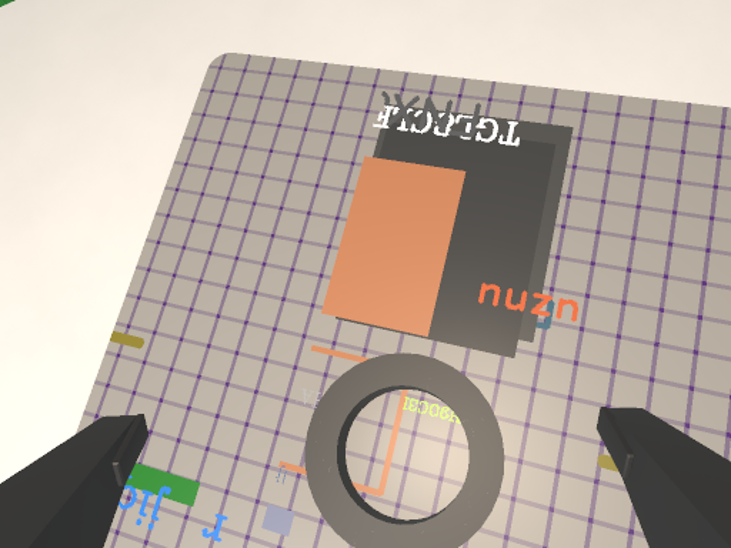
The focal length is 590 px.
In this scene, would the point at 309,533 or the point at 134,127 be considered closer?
the point at 309,533

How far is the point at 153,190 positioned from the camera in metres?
0.45

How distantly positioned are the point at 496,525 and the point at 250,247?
0.24m

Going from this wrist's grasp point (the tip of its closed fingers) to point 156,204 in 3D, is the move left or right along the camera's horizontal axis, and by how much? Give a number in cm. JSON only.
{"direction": "left", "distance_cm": 15.9}

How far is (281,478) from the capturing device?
1.203 ft

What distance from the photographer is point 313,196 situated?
0.42 m

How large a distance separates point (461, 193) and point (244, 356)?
0.600 feet

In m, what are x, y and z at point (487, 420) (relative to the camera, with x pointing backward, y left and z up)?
(-0.331, -0.069, -0.083)

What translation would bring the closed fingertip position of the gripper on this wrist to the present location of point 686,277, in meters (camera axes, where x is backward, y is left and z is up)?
(-0.232, -0.193, 0.029)

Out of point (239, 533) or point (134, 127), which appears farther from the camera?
point (134, 127)

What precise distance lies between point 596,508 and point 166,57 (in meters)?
0.45

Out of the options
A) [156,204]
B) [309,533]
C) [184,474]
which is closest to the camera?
[309,533]

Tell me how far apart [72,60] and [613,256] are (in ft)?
1.50

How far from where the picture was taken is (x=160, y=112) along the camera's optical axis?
0.47 m

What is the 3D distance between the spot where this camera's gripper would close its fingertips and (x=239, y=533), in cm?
28.2

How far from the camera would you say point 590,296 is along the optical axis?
0.36 m

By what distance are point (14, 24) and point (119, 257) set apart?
262 mm

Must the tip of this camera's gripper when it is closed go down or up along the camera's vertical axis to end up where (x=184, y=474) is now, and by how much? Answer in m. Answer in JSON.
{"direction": "down", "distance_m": 0.098}

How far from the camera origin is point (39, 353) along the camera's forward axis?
1.395 ft

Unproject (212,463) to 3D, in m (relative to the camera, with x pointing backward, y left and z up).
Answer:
(-0.378, 0.099, -0.122)

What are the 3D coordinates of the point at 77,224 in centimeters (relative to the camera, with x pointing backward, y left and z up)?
(-45.1, 22.1, 3.8)

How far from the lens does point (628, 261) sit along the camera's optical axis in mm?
365

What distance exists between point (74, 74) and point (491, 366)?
1.358 feet

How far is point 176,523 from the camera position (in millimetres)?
371

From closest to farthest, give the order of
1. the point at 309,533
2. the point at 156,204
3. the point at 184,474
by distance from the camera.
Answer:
the point at 309,533 < the point at 184,474 < the point at 156,204

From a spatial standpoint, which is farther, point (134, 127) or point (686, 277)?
point (134, 127)

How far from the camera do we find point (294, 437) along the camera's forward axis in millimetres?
373
